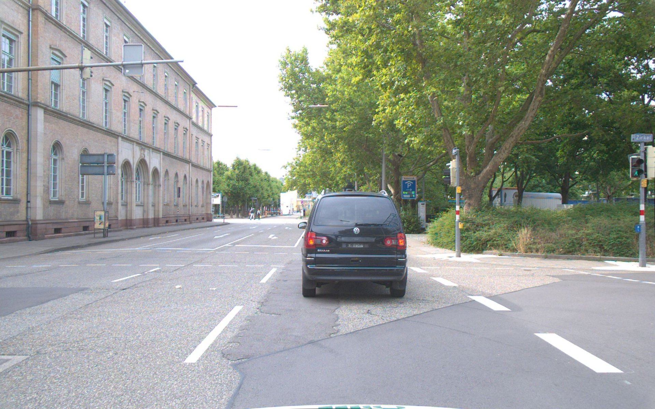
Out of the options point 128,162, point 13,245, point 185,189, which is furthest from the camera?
point 185,189

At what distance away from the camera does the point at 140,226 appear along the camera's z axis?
133 ft

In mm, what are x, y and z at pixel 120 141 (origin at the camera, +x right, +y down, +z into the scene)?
(-13579, -3644, 35208)

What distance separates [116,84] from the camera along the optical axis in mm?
34767

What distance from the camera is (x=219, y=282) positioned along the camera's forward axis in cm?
1129

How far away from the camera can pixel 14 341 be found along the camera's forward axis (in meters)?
6.11

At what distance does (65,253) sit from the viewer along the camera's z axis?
20.6 metres

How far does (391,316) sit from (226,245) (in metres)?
16.4

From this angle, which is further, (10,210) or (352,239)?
(10,210)

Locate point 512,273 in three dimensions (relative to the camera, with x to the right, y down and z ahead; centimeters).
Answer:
(441, 169, 1349)

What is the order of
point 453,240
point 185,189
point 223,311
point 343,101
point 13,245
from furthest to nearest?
1. point 185,189
2. point 343,101
3. point 13,245
4. point 453,240
5. point 223,311

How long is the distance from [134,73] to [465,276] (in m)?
11.1

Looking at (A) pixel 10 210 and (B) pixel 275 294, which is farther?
(A) pixel 10 210

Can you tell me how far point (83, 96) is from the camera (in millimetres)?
30540

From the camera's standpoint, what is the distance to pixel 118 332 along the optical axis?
21.6 ft

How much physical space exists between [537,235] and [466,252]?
2.57 m

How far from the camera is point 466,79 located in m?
19.4

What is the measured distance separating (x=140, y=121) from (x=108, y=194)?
779cm

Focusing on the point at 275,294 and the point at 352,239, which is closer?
the point at 352,239

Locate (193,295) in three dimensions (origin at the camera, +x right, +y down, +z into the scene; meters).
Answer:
(-2.41, 1.55, 9.51)

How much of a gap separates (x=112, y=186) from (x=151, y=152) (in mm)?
8197

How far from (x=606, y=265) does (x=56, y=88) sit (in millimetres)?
25764

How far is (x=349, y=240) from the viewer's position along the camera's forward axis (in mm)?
8327
